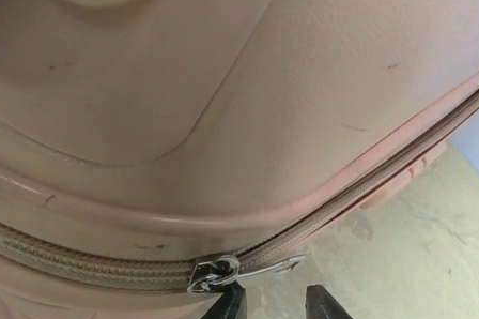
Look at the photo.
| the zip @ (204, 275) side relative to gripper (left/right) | Left. |
